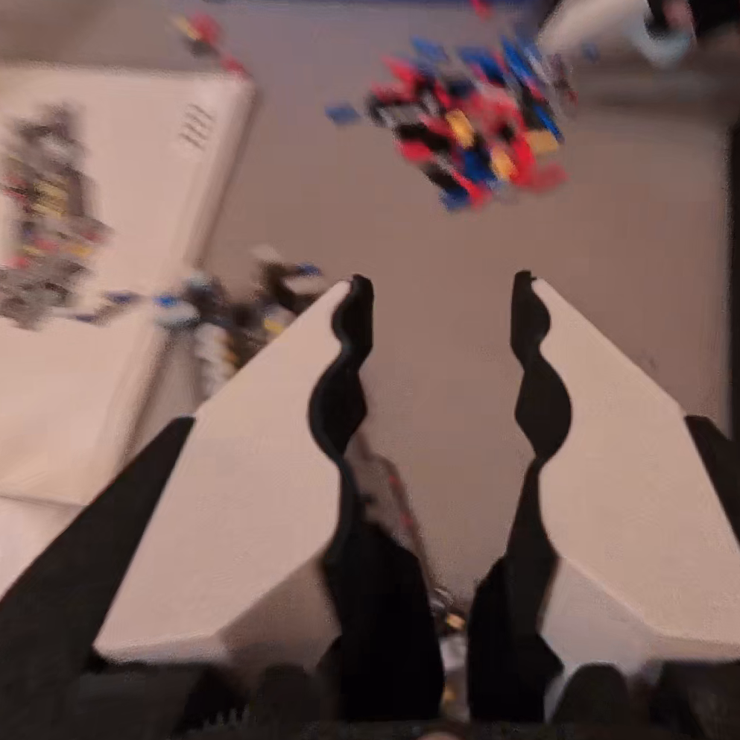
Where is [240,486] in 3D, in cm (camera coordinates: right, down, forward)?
(-1.7, 1.6, 8.5)

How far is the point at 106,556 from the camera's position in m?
0.078

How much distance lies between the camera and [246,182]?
32.6cm

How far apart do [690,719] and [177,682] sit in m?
0.051

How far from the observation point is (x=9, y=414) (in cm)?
26.1

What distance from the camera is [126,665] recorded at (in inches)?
2.62

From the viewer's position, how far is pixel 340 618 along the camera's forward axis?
2.91 inches

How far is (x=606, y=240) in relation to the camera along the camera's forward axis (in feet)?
0.953

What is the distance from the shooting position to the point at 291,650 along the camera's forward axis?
0.070 meters

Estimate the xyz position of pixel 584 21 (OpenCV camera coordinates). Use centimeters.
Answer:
(11.3, -18.0, 29.2)

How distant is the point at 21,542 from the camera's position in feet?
0.732

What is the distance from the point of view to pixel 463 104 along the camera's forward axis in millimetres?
345

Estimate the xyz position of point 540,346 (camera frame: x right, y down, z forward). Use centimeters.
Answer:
(3.2, -0.5, 10.7)
